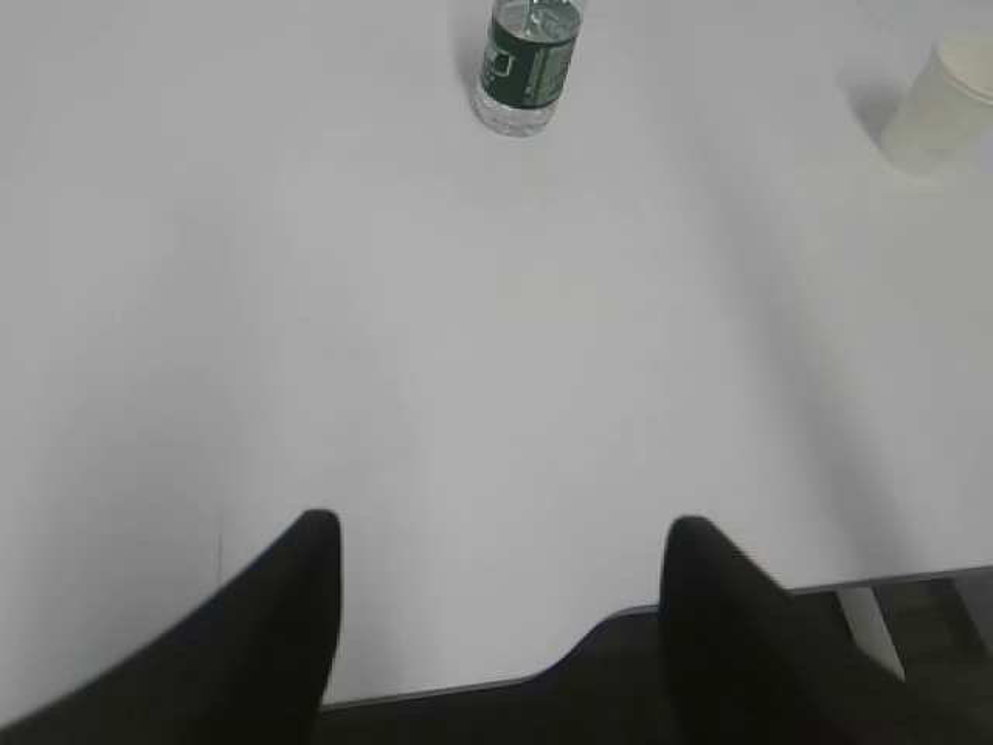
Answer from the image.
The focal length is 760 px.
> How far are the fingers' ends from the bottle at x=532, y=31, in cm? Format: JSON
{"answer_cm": 42.6}
